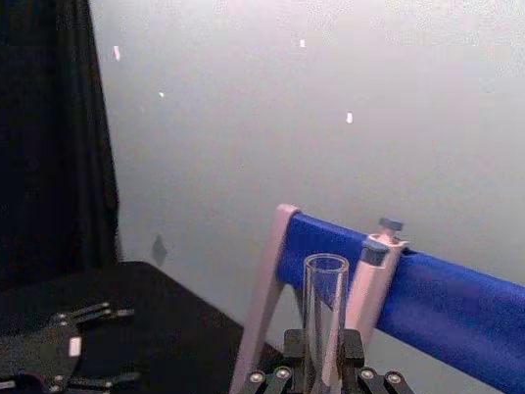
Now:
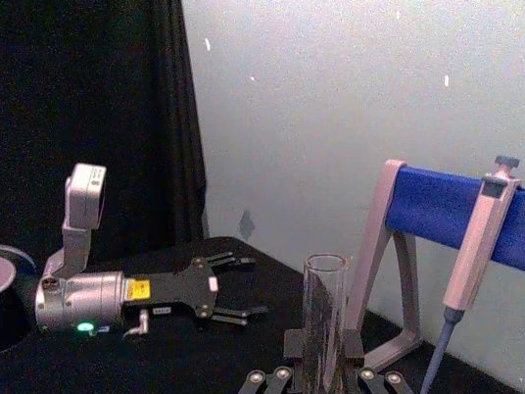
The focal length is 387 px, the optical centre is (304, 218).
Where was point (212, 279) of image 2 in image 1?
[74, 341]
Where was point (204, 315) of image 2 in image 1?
[54, 389]
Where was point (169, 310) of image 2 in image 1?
[13, 384]
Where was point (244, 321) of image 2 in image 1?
out of view
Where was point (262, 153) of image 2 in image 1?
[172, 175]
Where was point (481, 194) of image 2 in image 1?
[362, 260]
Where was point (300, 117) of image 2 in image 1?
[209, 140]
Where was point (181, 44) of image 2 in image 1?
[88, 49]
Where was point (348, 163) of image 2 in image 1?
[256, 194]
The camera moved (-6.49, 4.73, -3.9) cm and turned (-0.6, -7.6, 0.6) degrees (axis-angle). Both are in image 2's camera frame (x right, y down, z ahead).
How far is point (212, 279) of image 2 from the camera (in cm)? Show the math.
In image 1: (74, 341)
Lens distortion: small
Without the rotation = (74, 341) rotated by (0.6, 7.6, -0.6) degrees = (140, 331)
Shift in x = 140 - 212 = -72 px
Pixels from centre = 140 - 304 = -164 px
Depth = (focal length · move right - pixels from centre · move ahead) / shift = (387 · (-6.49) - (-164) · (-3.9)) / (-72) = (-2511.63 - 639.6) / (-72) = -3151.23 / (-72) = 43.8 cm
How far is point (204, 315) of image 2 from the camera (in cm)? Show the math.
In image 1: (54, 389)
Lens distortion: small
Without the rotation = (54, 389) rotated by (0.6, 7.6, -0.6) degrees = (124, 374)
Shift in x = 124 - 204 = -80 px
Pixels from centre = 124 - 304 = -180 px
Depth = (focal length · move right - pixels from centre · move ahead) / shift = (387 · (-6.49) - (-180) · (-3.9)) / (-80) = (-2511.63 - 702) / (-80) = -3213.63 / (-80) = 40.2 cm
